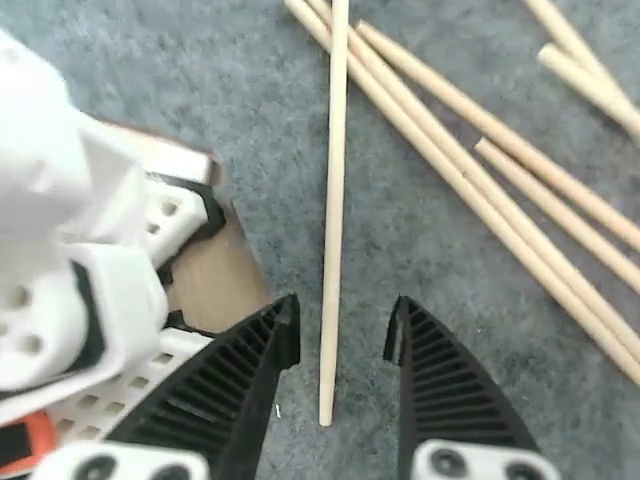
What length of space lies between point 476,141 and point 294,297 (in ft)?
0.29

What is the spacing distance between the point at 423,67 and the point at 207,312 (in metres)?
0.12

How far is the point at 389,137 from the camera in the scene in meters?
0.17

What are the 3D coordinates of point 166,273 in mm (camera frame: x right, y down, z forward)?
(-56, 14, 170)

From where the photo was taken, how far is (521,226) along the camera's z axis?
0.16m

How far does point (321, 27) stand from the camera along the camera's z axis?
169 millimetres

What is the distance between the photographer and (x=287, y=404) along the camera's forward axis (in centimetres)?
16.3

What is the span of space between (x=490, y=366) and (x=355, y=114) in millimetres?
102

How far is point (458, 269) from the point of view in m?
0.16

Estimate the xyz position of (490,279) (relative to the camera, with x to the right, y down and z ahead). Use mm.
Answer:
(62, 15, 162)

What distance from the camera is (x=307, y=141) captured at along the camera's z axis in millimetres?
168

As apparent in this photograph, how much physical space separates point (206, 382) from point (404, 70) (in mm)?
130

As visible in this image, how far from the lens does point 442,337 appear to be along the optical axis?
115mm

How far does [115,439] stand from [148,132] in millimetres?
122

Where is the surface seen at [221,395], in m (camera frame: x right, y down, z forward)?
(-0.019, 0.032, 0.093)

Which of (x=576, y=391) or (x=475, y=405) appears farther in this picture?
(x=576, y=391)

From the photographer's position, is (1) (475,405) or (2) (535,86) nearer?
(1) (475,405)

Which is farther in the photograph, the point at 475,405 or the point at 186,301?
the point at 186,301

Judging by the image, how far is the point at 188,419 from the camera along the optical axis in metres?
0.09

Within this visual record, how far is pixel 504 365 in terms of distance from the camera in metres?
0.16
